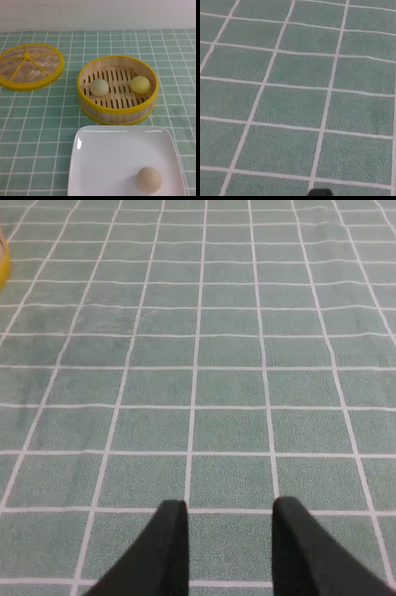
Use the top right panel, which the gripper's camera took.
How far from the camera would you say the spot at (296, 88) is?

320 mm.

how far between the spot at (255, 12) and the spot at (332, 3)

70 mm.

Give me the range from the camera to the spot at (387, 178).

259 mm.

